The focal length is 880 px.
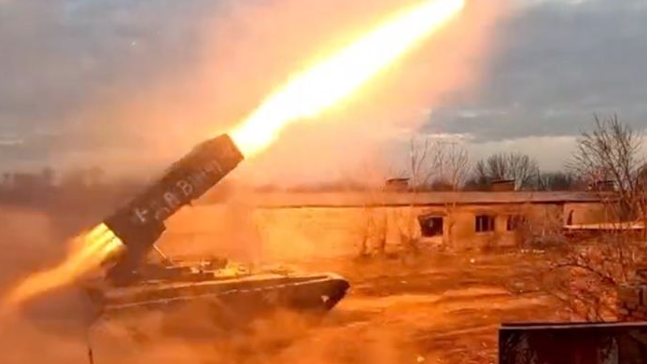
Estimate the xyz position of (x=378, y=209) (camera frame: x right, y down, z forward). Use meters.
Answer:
(2.10, 1.06, 33.47)

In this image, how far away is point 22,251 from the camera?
13.4 meters

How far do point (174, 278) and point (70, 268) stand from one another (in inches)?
74.6

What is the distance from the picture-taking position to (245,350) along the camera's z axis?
14.2 meters

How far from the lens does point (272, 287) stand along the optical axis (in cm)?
1503

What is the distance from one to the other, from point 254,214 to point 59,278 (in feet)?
52.2

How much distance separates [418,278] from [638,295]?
663 inches

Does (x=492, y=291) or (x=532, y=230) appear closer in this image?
(x=492, y=291)

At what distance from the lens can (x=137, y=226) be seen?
13.8 meters

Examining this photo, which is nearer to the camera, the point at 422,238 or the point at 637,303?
the point at 637,303

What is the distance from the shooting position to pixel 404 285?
24.1 metres

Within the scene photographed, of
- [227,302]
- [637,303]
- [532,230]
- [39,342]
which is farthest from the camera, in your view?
[532,230]

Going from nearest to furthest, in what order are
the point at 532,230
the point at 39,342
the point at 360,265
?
the point at 39,342, the point at 360,265, the point at 532,230

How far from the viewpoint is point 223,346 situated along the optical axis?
13.9 meters

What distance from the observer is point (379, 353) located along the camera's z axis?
14.4 m

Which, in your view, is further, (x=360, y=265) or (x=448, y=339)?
(x=360, y=265)

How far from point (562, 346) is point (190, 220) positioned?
17330 millimetres

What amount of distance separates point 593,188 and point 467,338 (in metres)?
4.56

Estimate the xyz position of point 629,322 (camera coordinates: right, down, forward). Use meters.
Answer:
(2.97, 1.37, 8.49)

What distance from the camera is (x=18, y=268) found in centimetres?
1313

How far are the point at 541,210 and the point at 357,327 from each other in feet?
72.1

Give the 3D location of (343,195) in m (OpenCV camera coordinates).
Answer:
(0.79, 0.55, 35.27)

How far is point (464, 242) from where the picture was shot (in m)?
34.9
